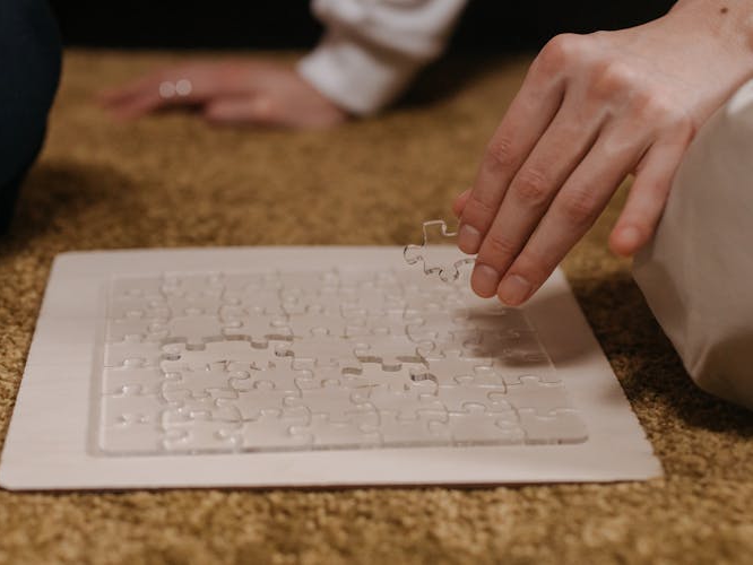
From this vantage point, how far off is the puzzle piece held in fingers at (436, 259)?
(A) 56.1 cm (B) 98.9 cm
=> A
Tell me the distance from the viewpoint to the spot at pixel (363, 481).
(A) 20.5 cm (B) 43.5 cm (C) 9.7 cm
=> B
Give me the range from the camera to the spot at pixel (317, 168).
(A) 68.0 cm (B) 290.9 cm (C) 140.6 cm
=> A
Which is closer to where the photo was taken from, the spot at pixel (505, 389) or the spot at pixel (227, 89)?
(A) the spot at pixel (505, 389) (B) the spot at pixel (227, 89)
=> A
How much is the distance from the spot at pixel (505, 389) to the puzzle piece held in fingers at (436, 259)?
(A) 25.7 cm (B) 16.0 cm (C) 9.9 cm
=> C
